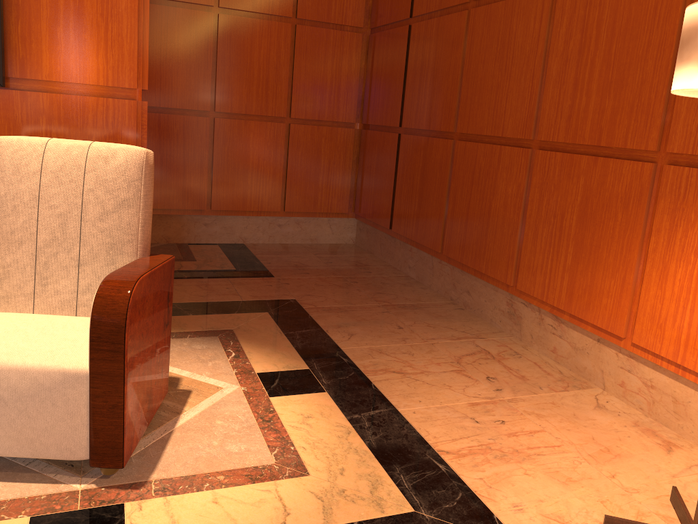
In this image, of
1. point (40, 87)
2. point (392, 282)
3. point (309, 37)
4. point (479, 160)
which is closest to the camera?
point (40, 87)

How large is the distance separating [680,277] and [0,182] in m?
2.52

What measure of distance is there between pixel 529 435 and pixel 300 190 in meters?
3.36

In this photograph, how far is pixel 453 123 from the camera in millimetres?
3897

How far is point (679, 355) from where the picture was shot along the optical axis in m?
2.34

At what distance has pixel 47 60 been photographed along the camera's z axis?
8.06ft

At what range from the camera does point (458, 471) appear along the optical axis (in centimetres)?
201

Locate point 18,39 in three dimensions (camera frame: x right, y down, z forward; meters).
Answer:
(-1.31, -0.79, 2.40)

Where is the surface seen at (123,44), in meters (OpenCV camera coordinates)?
(-0.95, -0.81, 2.54)

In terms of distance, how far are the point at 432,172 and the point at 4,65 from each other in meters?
2.63

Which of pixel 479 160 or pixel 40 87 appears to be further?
pixel 479 160

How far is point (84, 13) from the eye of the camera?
2468 mm

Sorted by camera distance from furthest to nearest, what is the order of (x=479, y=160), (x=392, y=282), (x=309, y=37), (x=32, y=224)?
(x=309, y=37)
(x=392, y=282)
(x=479, y=160)
(x=32, y=224)

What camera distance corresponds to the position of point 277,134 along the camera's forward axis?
507 cm

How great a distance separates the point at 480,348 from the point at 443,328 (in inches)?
12.2

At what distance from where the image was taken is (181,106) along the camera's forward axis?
4.75 meters

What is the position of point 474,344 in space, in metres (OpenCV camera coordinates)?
(0.66, 0.57, 3.21)

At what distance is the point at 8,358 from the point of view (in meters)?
1.75

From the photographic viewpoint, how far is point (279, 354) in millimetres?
2866

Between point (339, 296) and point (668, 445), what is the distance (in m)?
2.08

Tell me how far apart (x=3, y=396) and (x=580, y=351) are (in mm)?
2412

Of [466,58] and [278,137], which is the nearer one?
[466,58]

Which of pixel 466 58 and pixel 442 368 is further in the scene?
pixel 466 58
